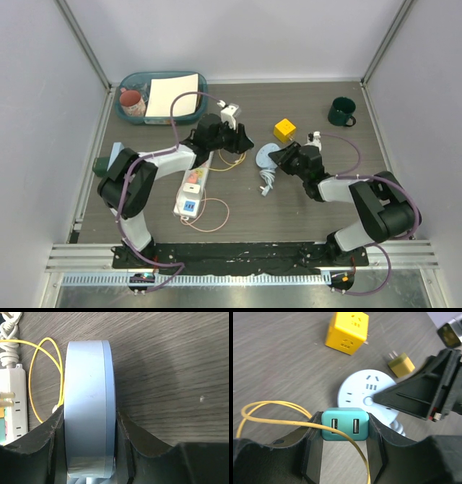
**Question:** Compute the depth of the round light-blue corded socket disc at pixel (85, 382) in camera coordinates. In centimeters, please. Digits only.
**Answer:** 11.3

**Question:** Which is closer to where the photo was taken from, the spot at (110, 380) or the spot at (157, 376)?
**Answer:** spot at (110, 380)

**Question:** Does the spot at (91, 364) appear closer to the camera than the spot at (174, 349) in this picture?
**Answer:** yes

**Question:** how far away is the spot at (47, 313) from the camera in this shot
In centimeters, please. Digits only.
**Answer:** 27.3

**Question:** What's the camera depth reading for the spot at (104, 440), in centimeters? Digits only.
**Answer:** 11.3

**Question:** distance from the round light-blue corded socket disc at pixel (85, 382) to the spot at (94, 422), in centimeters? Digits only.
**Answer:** 2.2

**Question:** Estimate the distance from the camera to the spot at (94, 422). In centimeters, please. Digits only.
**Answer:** 11.0

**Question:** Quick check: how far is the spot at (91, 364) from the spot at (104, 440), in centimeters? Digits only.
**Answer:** 4.3

